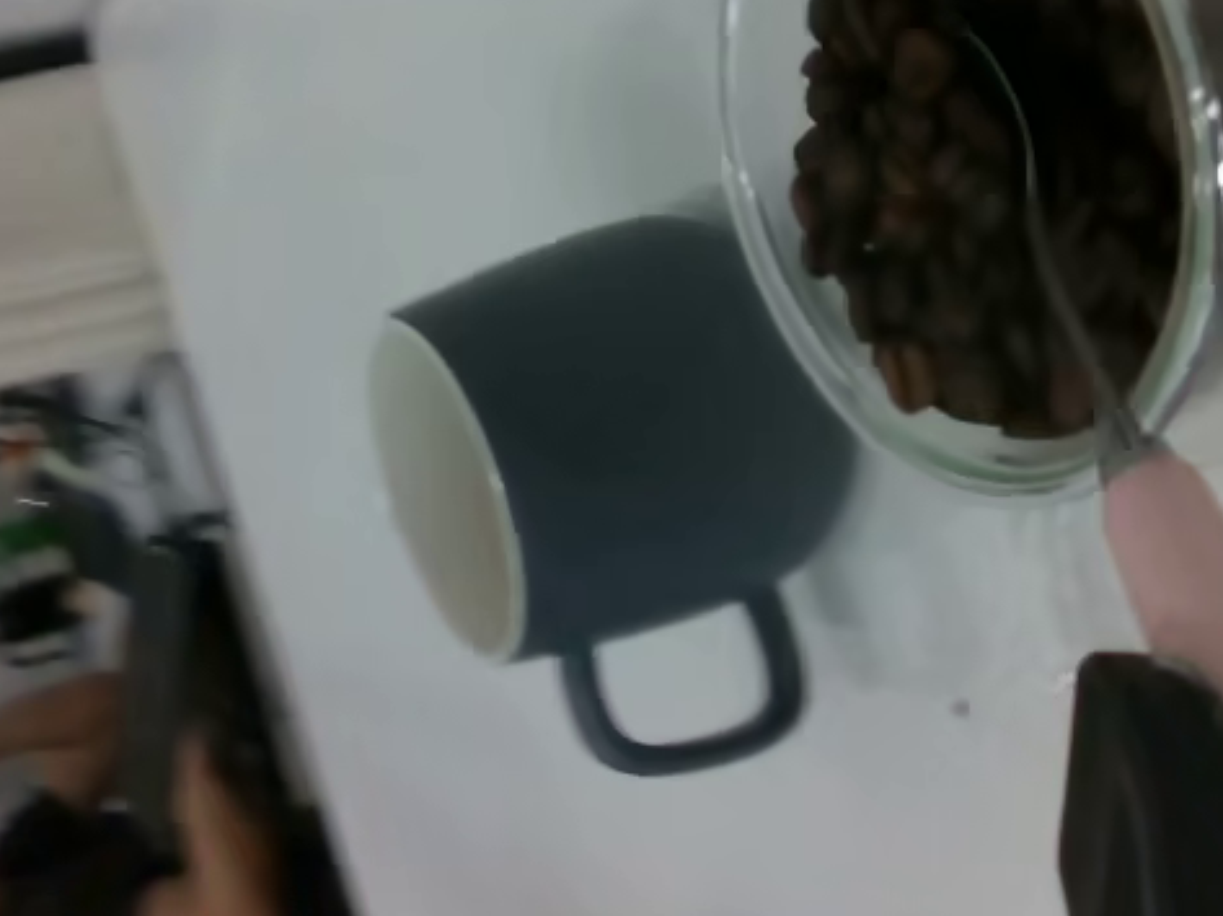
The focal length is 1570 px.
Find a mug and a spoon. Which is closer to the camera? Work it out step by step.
Mug: pixel (614, 456), depth ~ 32.3 cm
Spoon: pixel (1198, 596), depth ~ 13.1 cm
Compare the depths: 13.1 < 32.3
Answer: spoon
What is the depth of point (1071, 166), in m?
0.19
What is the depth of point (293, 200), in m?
0.68
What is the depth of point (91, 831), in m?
2.23
